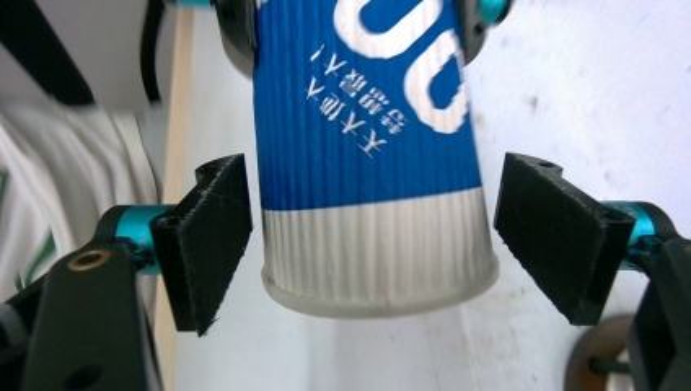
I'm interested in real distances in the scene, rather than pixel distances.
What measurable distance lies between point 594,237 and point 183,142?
23.5 cm

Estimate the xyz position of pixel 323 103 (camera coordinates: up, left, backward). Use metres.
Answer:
(0.027, 0.006, -0.102)

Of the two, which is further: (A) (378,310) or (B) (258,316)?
(B) (258,316)

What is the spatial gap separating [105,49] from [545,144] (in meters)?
1.077

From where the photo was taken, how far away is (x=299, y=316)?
0.663 feet

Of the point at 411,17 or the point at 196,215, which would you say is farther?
the point at 411,17

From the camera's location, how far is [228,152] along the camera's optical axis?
0.778 feet

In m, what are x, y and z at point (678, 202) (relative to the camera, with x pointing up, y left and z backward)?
(-0.005, -0.236, -0.248)

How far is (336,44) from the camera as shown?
10.1 cm

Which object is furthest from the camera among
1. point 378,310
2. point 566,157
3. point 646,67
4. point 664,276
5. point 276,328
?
point 646,67

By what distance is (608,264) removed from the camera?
72 millimetres

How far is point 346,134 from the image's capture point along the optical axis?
10.1 cm

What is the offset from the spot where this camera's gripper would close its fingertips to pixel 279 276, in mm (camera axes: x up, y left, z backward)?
(-17, 30, 0)

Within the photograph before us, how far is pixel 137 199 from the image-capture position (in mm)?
299

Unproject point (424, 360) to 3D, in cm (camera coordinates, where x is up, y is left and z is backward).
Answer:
(-9.3, -4.5, -19.8)

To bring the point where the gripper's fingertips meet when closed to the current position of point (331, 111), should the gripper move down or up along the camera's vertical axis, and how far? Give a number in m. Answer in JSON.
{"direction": "up", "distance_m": 0.033}

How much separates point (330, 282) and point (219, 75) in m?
0.213

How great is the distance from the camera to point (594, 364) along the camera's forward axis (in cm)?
19.1

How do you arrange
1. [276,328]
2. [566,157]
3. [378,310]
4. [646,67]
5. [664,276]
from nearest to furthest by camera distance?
[664,276], [378,310], [276,328], [566,157], [646,67]

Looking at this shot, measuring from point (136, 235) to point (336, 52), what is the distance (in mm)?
71

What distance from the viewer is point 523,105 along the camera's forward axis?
270mm

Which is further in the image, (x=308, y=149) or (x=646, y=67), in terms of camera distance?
(x=646, y=67)

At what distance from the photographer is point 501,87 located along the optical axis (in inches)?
10.81

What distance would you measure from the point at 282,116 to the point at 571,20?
0.324 m

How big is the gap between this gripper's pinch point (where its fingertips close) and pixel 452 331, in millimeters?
128

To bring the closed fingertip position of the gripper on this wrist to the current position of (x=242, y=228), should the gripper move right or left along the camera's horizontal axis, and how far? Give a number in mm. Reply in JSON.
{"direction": "left", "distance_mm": 40}

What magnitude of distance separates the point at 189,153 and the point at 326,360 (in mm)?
156
